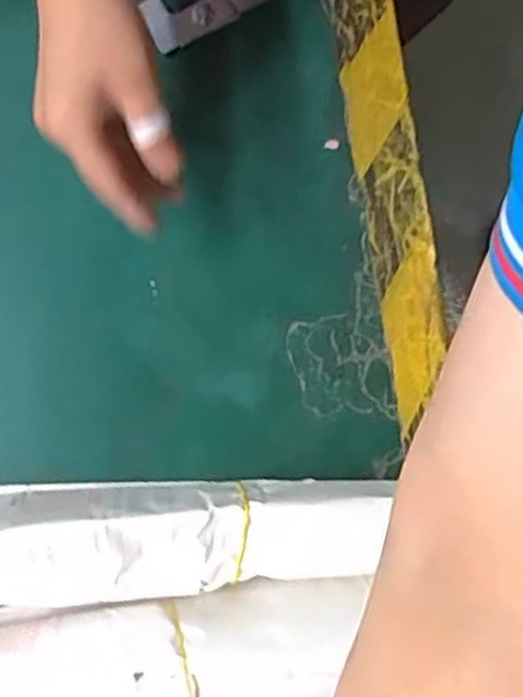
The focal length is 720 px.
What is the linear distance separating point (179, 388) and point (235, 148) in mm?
159

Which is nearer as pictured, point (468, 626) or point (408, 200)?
point (468, 626)

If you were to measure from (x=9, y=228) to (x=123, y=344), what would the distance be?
10.6 cm

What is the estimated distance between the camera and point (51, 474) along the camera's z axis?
0.418m

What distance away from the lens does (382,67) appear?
18.64 inches

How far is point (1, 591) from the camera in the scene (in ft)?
1.239

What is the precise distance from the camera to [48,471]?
0.418 m

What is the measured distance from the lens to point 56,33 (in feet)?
1.061

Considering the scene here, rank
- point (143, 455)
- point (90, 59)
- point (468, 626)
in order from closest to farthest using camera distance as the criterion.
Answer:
point (468, 626)
point (90, 59)
point (143, 455)

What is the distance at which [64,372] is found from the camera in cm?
43.1

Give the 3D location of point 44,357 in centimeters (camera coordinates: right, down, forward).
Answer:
(-13.4, 0.5, 43.1)

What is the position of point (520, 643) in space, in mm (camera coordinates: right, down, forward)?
(69, 79, 217)

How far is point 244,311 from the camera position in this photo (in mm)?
447

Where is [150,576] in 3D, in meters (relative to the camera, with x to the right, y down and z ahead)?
(-0.058, 0.116, 0.379)

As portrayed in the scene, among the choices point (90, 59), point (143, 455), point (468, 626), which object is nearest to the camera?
point (468, 626)

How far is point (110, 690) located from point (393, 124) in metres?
0.365

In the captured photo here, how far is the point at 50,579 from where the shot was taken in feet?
1.221

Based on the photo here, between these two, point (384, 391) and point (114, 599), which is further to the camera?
point (384, 391)

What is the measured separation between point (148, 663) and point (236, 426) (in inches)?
5.37

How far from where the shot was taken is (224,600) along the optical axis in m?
0.390

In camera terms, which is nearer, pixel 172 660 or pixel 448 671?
pixel 448 671

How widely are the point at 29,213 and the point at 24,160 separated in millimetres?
36
